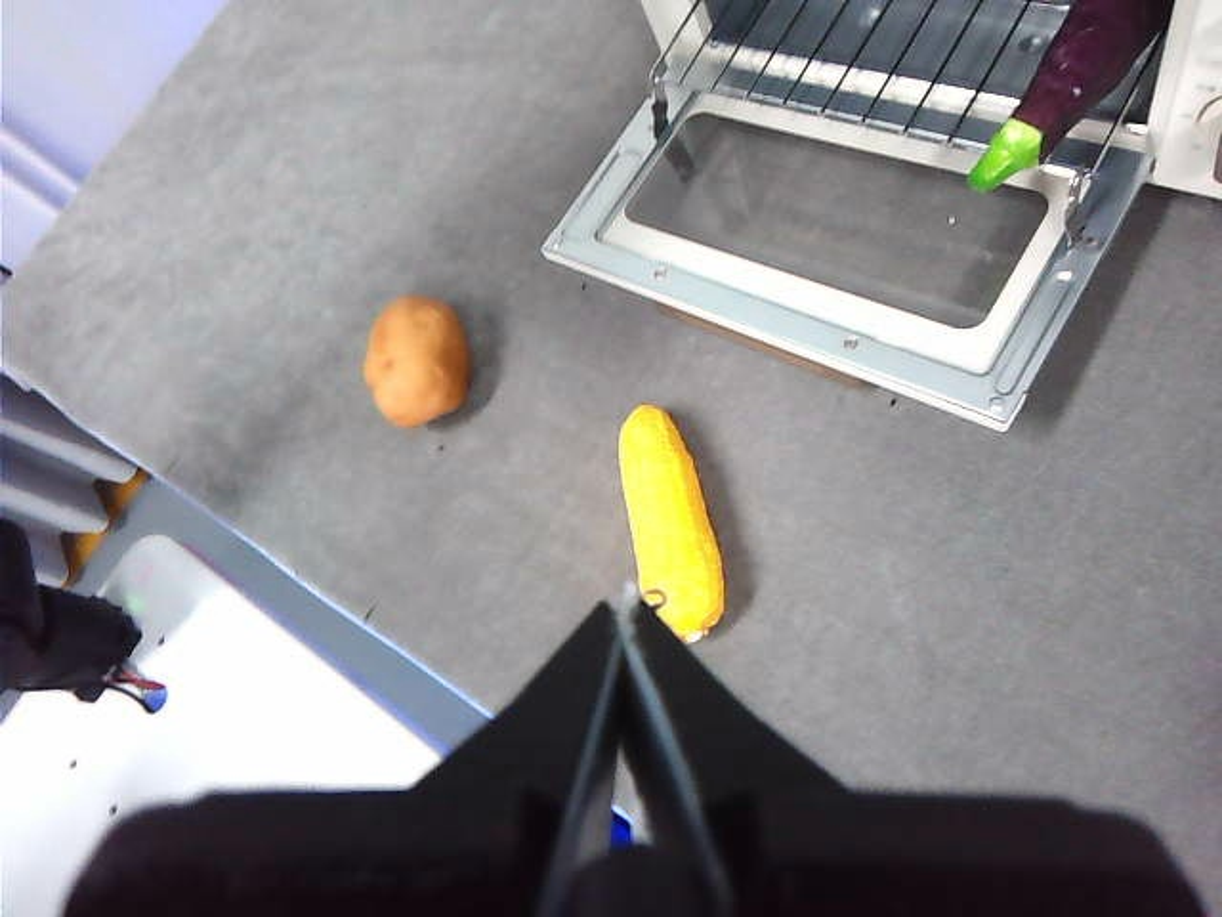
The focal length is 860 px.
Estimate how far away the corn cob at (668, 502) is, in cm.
47.5
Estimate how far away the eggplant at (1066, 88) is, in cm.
38.5
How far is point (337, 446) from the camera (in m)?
0.589
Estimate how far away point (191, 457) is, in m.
0.631
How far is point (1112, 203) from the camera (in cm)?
42.1
